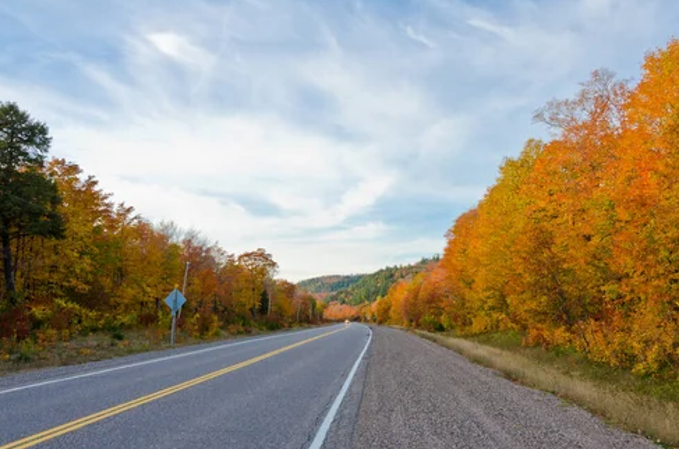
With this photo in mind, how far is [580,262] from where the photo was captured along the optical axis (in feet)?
51.5

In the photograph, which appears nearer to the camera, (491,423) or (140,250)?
(491,423)

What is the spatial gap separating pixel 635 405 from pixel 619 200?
6.94m

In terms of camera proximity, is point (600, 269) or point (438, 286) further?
point (438, 286)

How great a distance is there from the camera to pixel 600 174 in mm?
16676

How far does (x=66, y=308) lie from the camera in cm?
2571

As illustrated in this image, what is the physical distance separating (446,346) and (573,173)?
44.2ft

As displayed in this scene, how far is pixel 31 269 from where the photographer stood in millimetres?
26694

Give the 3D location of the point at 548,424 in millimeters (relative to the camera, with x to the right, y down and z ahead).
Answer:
(3490, 3333, 7208)

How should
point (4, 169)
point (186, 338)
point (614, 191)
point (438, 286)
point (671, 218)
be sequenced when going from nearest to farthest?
point (671, 218) → point (614, 191) → point (4, 169) → point (186, 338) → point (438, 286)

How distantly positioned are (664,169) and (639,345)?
5.19 meters

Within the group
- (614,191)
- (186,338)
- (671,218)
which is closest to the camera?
(671,218)

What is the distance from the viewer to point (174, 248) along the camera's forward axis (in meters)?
46.0

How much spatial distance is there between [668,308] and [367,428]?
10.4 m

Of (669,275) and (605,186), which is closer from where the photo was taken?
(669,275)

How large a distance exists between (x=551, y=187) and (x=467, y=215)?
19029 mm

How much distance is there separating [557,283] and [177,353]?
16388 millimetres

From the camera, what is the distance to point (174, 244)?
4706 centimetres

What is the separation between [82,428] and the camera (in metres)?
6.05

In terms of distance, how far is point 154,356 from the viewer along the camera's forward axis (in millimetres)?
17749

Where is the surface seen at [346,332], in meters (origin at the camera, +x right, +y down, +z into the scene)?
(0.79, 11.52, 46.59)

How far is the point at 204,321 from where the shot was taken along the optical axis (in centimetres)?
3680

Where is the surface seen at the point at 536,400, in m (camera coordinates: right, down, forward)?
(4.30, 3.85, 9.46)
